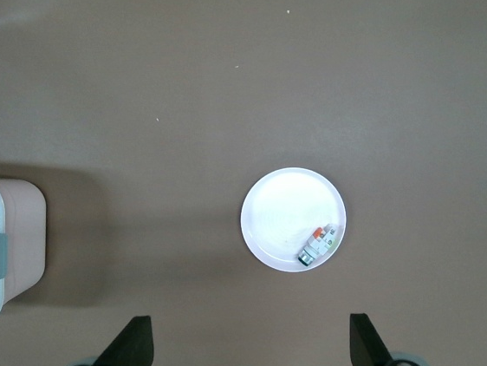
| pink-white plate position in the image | (x=280, y=216) |
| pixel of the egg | not in this picture |
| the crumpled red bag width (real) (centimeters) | not visible |
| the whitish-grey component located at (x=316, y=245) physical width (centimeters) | 4 |
